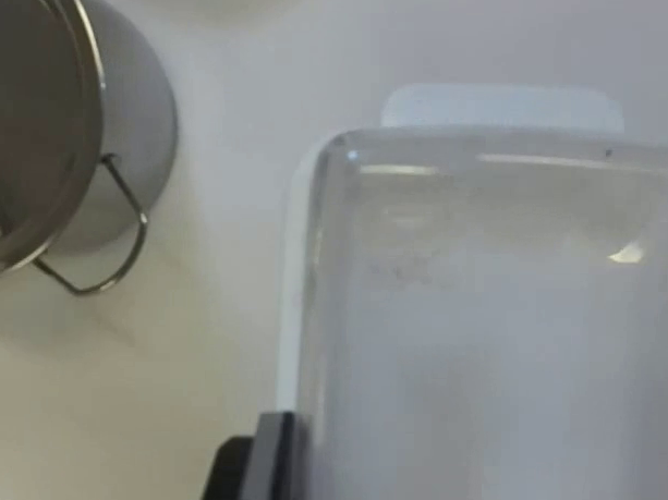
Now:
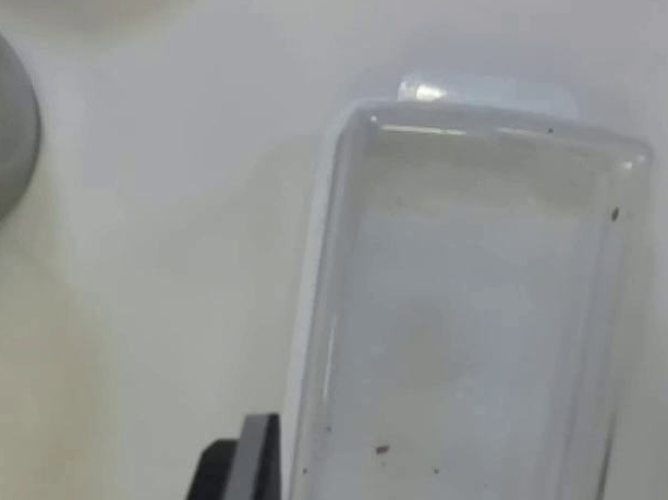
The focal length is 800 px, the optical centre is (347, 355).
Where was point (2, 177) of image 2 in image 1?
[145, 177]
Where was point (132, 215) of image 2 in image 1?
[273, 207]
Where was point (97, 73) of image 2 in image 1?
[232, 60]
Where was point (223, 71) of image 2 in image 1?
[364, 47]
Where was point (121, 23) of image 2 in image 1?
[254, 4]
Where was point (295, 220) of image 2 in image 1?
hidden
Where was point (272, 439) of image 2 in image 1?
on the gripper
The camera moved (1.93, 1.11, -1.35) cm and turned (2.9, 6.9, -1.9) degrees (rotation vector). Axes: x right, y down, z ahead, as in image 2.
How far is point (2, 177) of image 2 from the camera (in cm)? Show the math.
Same point in image 1: (145, 177)
Lens distortion: small
Corrected for the turn = (145, 177) rotated by (-2.9, -6.9, 1.9) degrees = (47, 205)
Parallax in x = 47 - 2 = 45 px
Pixels from centre = 47 - 347 = -300 px
Depth = (focal length · move right - pixels from centre · move ahead) / parallax = (800 · 1.93 - (-300) · (-1.35)) / 45 = (1544 - 405) / 45 = 1139 / 45 = 25.3 cm
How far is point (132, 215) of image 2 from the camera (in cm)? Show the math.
Same point in image 1: (273, 207)
Lens distortion: small
Corrected for the turn = (273, 207) rotated by (-2.9, -6.9, 1.9) degrees = (180, 242)
Parallax in x = 180 - 132 = 48 px
Pixels from centre = 180 - 347 = -167 px
Depth = (focal length · move right - pixels from centre · move ahead) / parallax = (800 · 1.93 - (-167) · (-1.35)) / 48 = (1544 - 225.45) / 48 = 1318.55 / 48 = 27.5 cm
